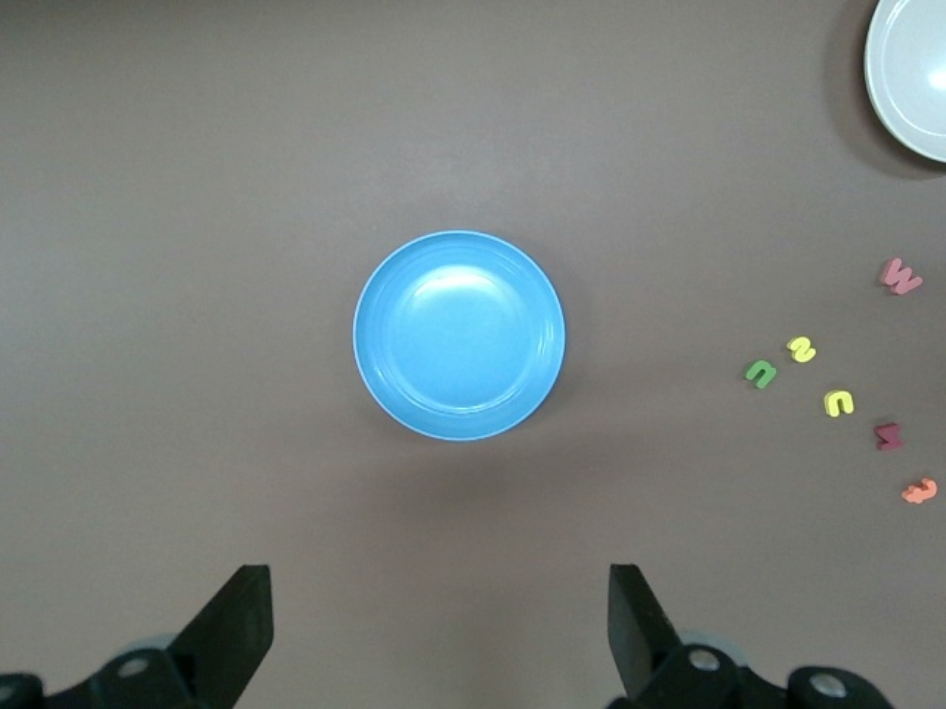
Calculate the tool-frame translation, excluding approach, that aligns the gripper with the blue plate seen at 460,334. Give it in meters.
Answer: left: 0.007 meters, then up: 0.054 meters
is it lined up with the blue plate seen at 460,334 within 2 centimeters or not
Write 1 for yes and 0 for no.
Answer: 0
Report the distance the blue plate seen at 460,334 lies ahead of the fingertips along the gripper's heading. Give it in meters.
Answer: 0.392 meters
